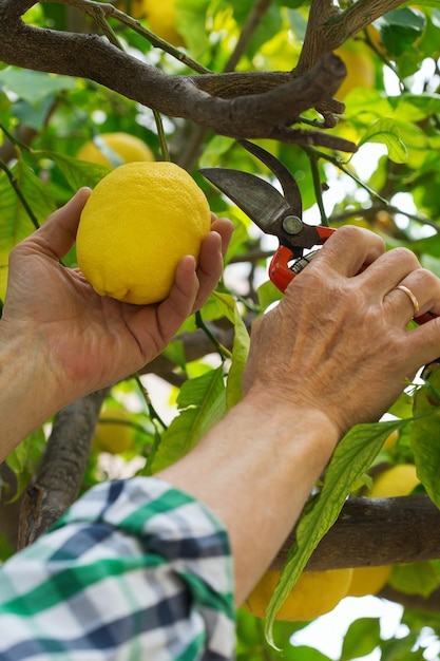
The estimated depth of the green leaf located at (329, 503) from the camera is 30 in.
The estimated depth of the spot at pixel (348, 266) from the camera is 31 in.
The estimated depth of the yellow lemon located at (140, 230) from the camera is 31 in.
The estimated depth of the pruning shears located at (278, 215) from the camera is 32 in.
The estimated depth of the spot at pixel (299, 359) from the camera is 30 in.
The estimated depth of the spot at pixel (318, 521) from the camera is 30 in.
